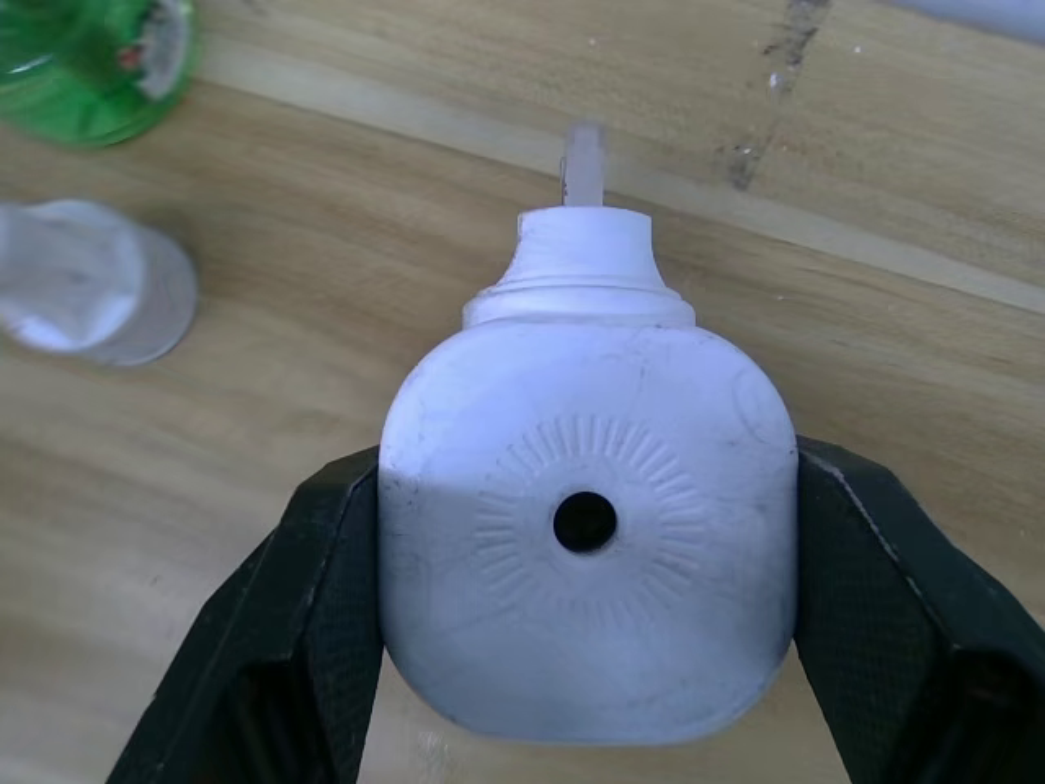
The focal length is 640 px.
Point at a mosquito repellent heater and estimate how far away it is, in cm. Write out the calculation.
Position in the image: (590, 539)
Edges: (382, 435), (794, 435)
Size in the image = 794 - 382 = 412 px
True size ~ 5.5 cm
Distance from the camera = focal length * true size / size in the image = 640 * 5.5 / 412 = 8.5 cm
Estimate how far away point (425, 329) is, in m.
0.134
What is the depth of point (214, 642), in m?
0.061
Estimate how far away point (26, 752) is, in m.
0.134
